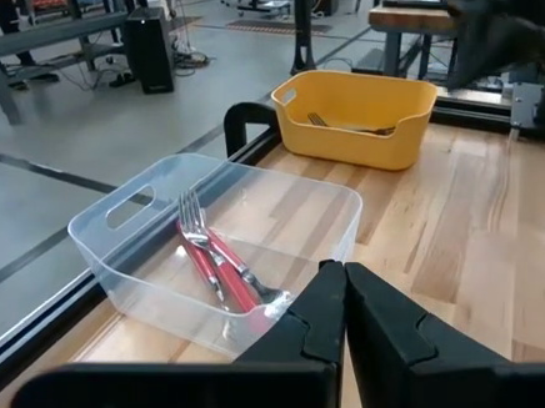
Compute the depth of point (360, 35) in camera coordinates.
4.458 meters.
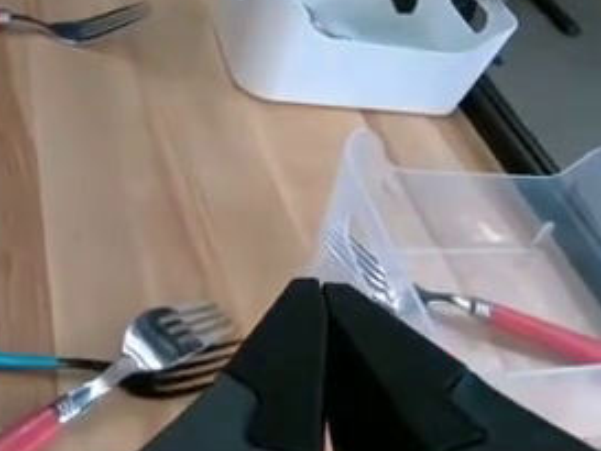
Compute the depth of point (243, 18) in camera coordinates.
0.459 meters.
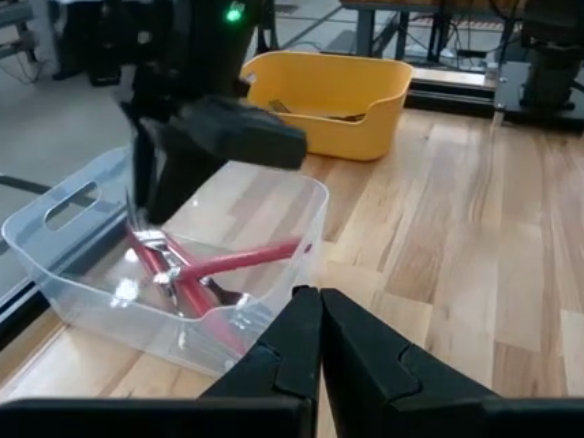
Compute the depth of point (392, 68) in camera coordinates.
0.551 meters.
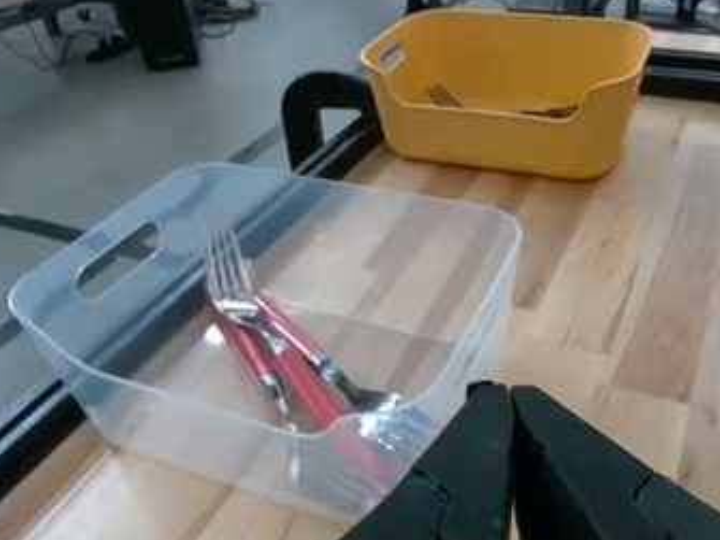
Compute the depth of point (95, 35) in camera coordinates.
3.756 meters.
